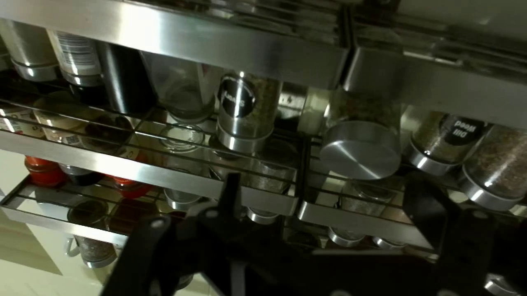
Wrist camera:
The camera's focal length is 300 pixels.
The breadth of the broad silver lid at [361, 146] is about 4 centimetres.
